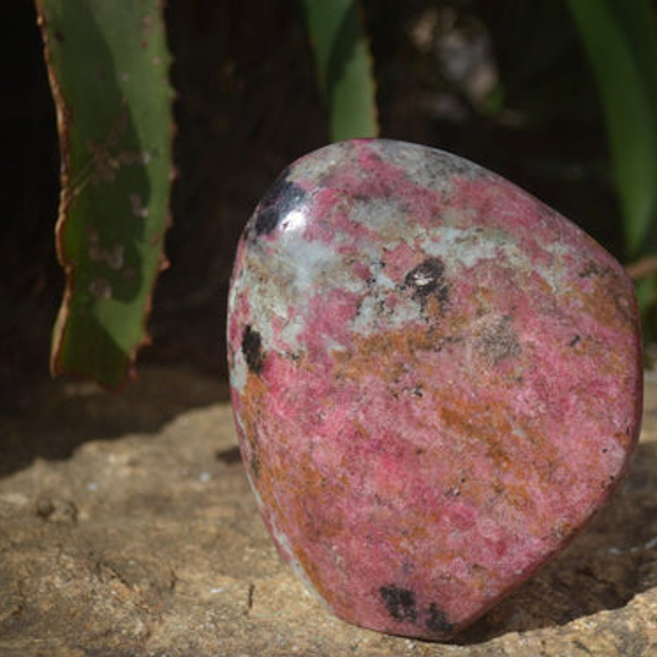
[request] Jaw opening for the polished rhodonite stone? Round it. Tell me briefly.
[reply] Roughly 9 cm.
